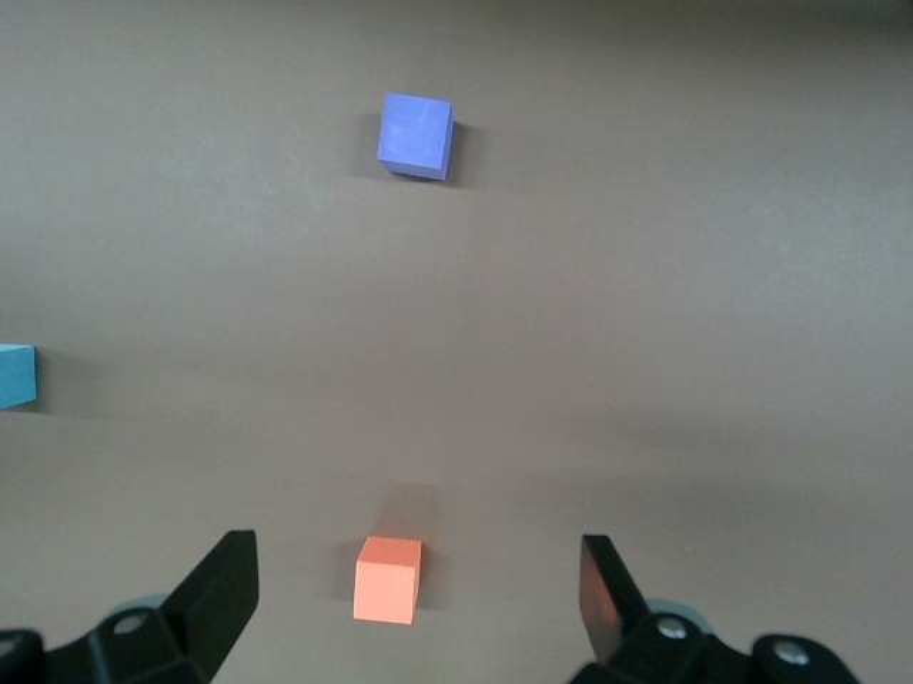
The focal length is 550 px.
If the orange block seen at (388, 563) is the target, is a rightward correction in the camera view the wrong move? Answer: yes
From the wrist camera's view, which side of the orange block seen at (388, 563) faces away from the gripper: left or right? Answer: left
